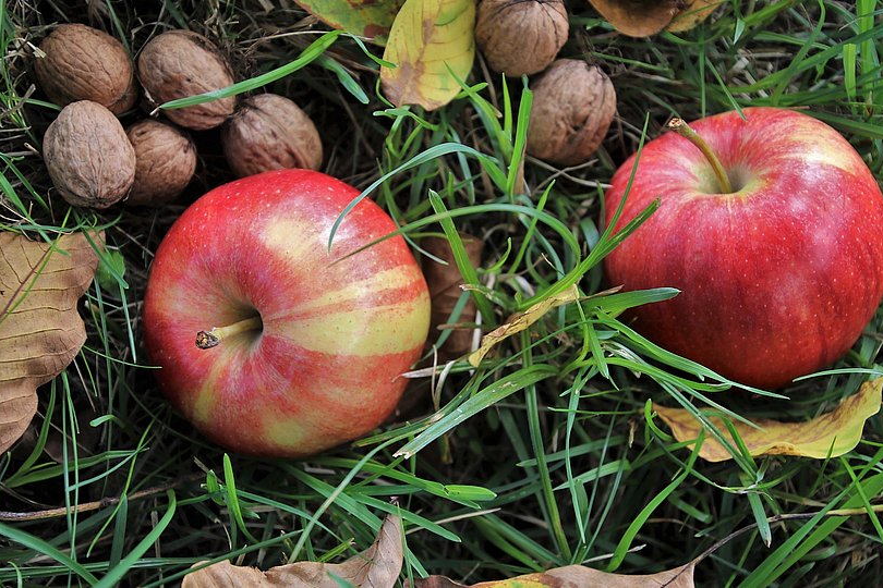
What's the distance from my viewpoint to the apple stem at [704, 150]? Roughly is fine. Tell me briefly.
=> Roughly 367 mm.
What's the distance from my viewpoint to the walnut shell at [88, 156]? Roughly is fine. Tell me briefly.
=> Roughly 356 mm.
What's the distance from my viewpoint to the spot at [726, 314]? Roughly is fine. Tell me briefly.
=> Roughly 362 mm.
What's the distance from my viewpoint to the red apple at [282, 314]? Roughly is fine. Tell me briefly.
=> Roughly 353 mm.
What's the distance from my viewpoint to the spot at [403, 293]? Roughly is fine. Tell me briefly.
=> Roughly 365 mm.
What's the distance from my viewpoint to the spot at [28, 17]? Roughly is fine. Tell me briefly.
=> Roughly 374 mm.
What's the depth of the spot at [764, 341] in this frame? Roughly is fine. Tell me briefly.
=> Approximately 365 mm.
